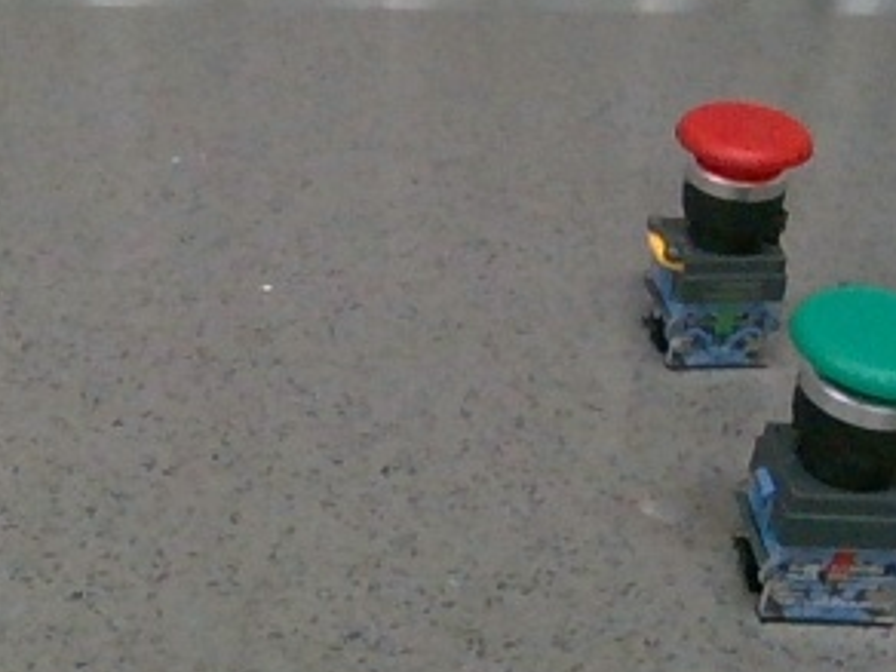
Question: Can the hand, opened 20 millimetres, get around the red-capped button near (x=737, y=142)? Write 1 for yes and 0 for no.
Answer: 0

